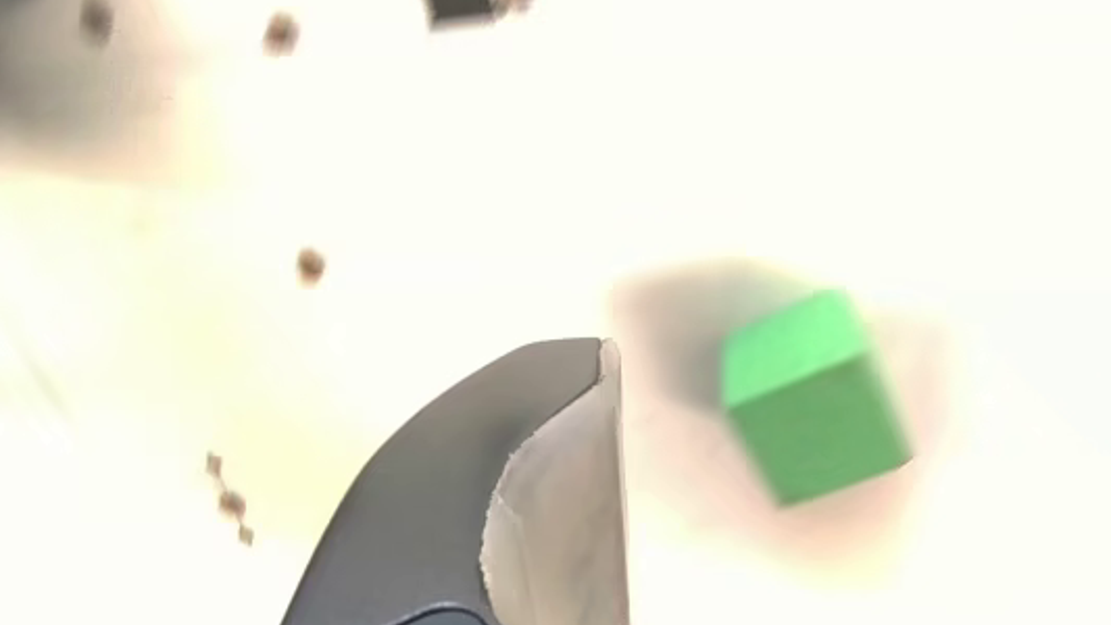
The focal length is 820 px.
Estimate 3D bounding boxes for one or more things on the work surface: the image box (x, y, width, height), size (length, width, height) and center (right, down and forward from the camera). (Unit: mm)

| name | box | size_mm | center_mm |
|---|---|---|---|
| green cube | [721, 292, 190, 212] | [41, 40, 41] | [75, 21, 232] |

